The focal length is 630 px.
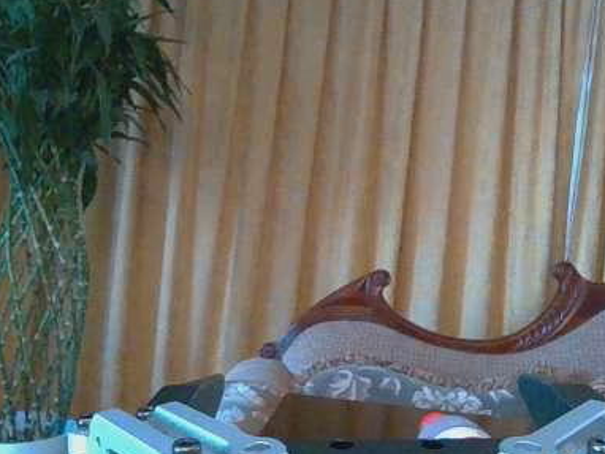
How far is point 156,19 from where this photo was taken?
8.248 feet

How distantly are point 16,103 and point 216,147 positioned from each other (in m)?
0.857

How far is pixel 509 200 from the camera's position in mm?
2357

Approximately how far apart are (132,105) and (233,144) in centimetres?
40.9

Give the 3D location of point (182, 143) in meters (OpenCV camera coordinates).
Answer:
(-0.472, -0.333, 2.518)

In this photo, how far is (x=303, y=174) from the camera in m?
2.457

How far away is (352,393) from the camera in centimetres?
159.1

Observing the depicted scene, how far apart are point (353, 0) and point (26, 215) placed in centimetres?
144.7

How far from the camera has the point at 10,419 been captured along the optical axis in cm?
185.9

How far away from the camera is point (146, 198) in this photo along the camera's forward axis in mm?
2531

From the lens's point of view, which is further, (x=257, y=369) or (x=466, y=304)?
(x=466, y=304)

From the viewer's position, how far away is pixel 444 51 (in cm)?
239.6

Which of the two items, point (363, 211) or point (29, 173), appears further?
point (363, 211)

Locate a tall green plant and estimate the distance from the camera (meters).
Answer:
[37,139], 1.828 meters

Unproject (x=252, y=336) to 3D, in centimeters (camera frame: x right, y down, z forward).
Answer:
(-19.5, 43.5, 248.1)

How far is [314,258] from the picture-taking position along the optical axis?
245.1 cm

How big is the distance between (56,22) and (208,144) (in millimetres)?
829
